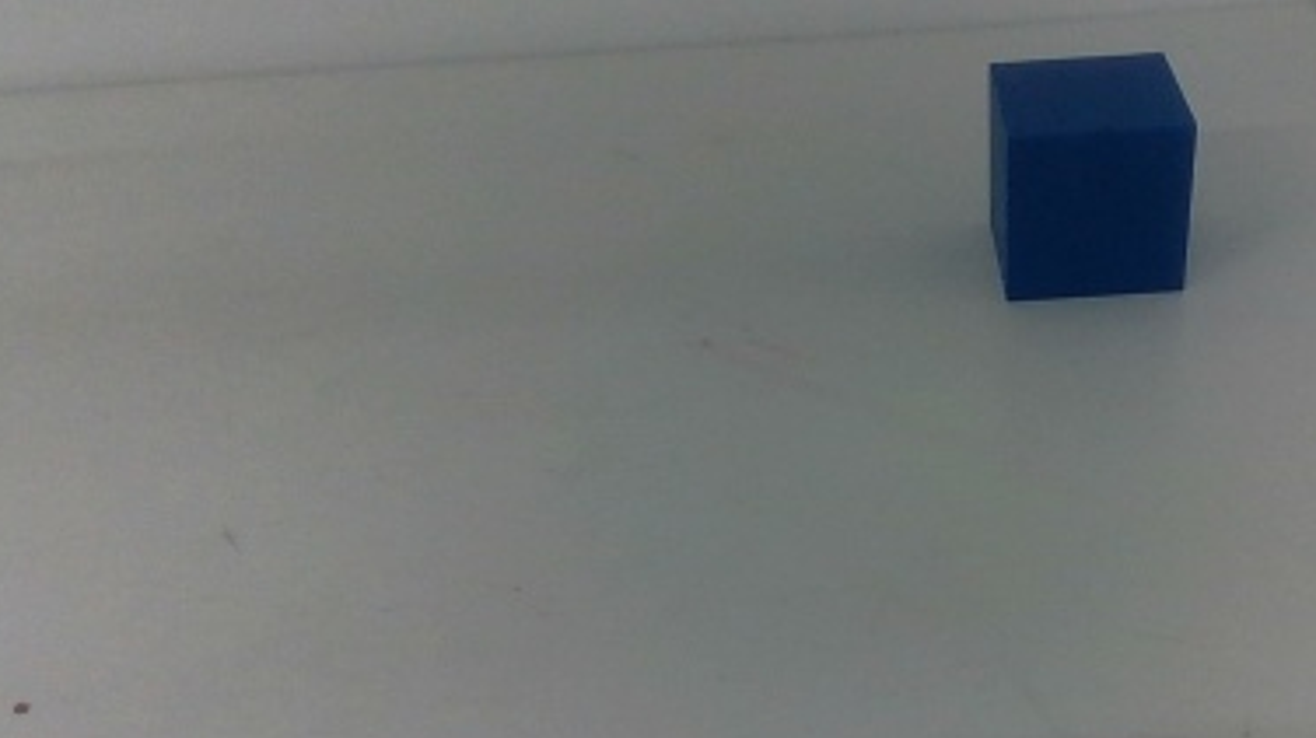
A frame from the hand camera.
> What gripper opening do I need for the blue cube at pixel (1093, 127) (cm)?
5.4 cm
